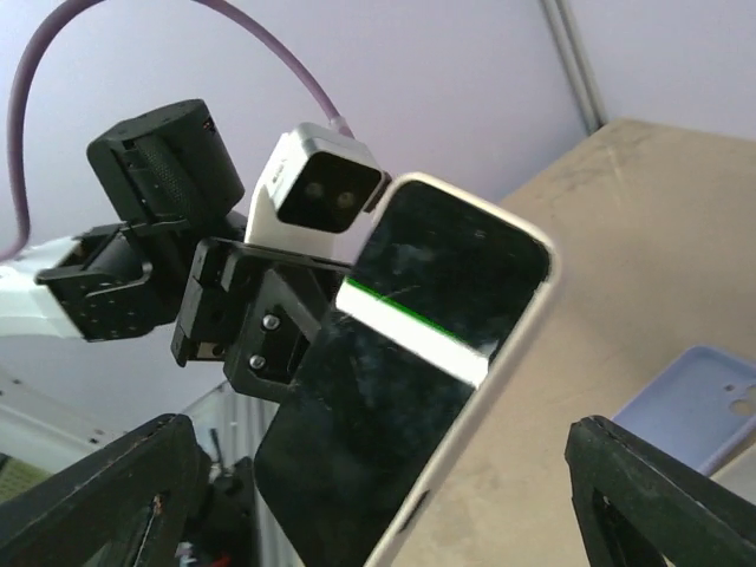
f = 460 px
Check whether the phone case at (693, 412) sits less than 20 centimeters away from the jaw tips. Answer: nope
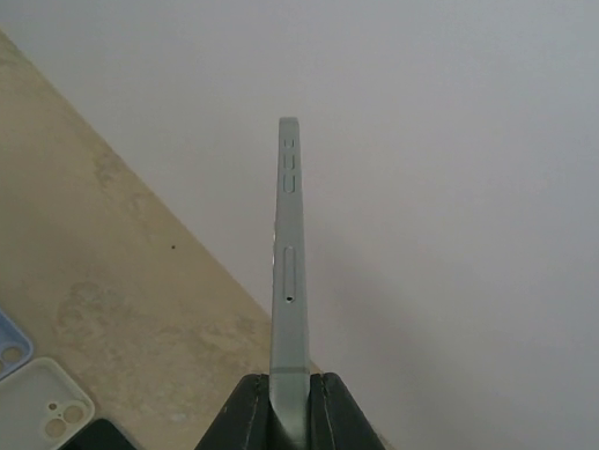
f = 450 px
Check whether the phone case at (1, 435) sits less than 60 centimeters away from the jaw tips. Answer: yep
